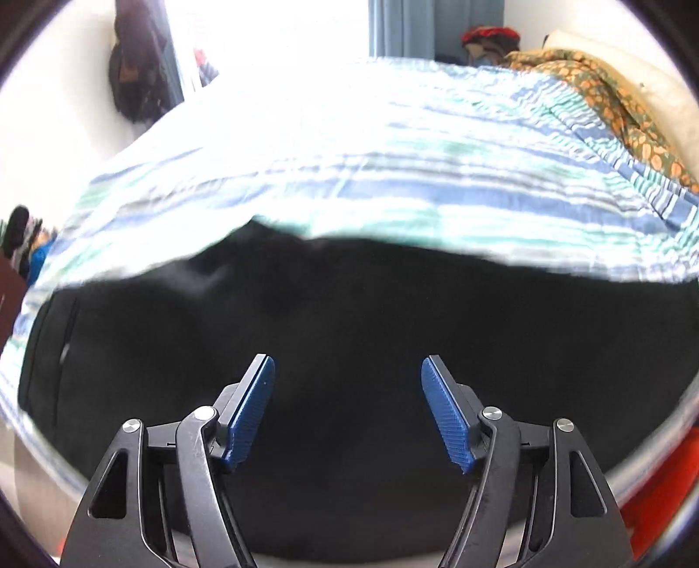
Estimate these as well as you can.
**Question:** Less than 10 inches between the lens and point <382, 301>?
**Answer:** Yes.

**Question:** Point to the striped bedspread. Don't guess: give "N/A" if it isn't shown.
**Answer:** <415, 175>

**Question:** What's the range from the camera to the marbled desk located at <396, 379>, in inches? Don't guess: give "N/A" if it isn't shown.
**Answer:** N/A

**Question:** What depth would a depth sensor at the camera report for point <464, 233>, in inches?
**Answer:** 9.7 inches.

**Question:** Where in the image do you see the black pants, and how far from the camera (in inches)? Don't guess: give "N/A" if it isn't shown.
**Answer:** <350, 315>, 6.8 inches

